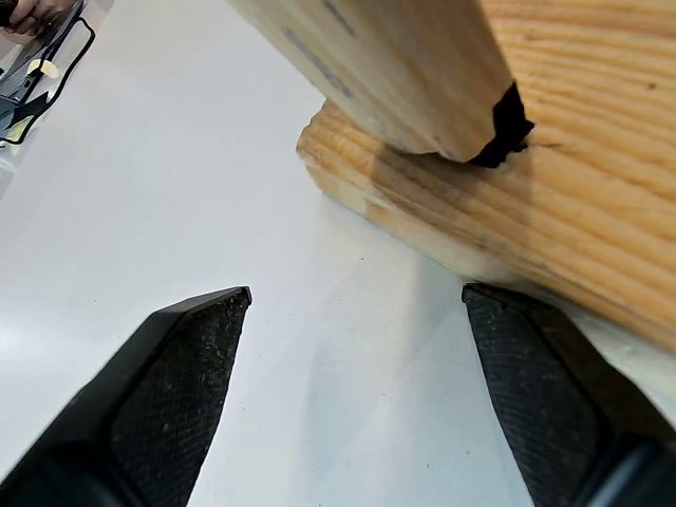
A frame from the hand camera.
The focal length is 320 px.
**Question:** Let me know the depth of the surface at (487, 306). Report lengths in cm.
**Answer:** 8.2 centimetres

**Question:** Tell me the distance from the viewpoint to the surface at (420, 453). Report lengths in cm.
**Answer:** 9.1 centimetres

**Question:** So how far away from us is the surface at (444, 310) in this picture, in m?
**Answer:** 0.103 metres

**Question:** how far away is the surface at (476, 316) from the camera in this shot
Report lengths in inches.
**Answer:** 3.6 inches

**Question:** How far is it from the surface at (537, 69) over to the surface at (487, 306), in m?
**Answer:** 0.064 metres

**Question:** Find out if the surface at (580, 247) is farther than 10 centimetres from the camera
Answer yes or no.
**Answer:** no

